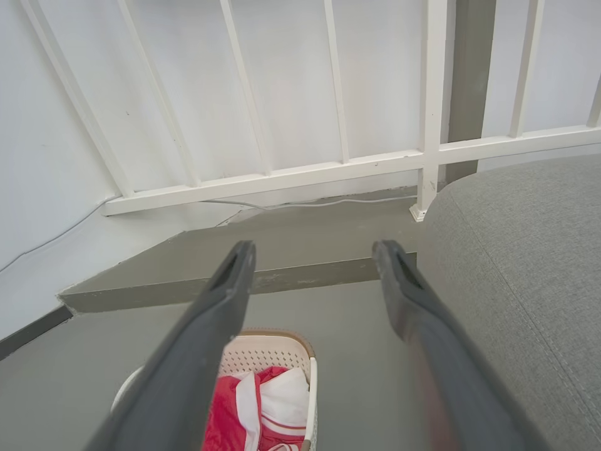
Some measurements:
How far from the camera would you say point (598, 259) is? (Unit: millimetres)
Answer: 263 millimetres.
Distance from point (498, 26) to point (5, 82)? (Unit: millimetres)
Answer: 1152 millimetres.
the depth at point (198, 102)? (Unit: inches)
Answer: 36.1 inches.
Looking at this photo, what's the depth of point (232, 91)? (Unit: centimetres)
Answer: 90.8 centimetres.
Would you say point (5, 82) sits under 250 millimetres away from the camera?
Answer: No.
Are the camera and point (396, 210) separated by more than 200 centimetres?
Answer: No.
